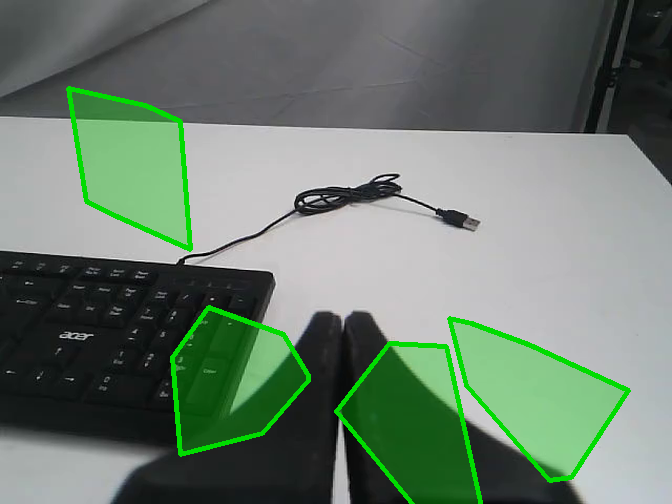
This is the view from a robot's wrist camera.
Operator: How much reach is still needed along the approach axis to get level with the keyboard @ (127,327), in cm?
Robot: 20.6 centimeters.
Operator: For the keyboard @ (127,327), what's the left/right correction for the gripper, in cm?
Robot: Left: 13.9 centimeters.
